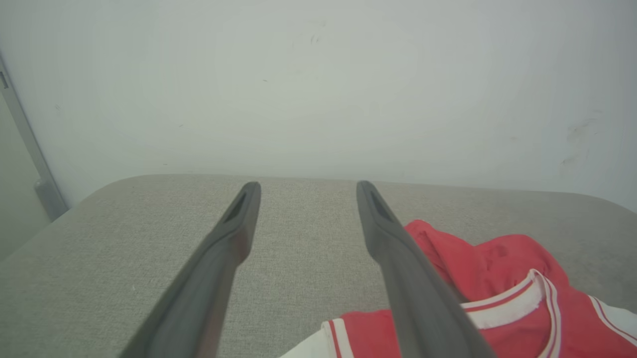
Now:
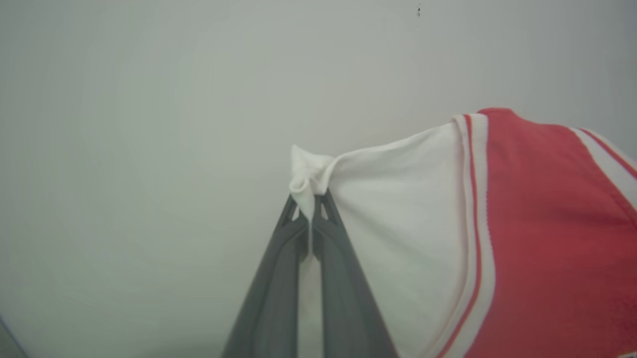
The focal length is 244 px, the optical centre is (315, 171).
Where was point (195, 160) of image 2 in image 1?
out of view
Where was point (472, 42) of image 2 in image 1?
out of view
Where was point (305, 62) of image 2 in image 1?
out of view
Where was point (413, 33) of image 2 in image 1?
out of view
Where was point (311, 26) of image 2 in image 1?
out of view
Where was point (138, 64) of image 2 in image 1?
out of view
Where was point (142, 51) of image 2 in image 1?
out of view
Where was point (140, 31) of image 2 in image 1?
out of view
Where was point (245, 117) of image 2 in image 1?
out of view
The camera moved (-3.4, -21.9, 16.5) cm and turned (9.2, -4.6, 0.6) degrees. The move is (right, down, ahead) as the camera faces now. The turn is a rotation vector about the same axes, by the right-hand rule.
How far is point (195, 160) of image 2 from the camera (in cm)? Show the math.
In image 1: out of view, so can't triangulate
Depth ≈ 30.3 cm
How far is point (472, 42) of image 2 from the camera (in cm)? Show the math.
In image 1: out of view, so can't triangulate
Depth ≈ 29.7 cm
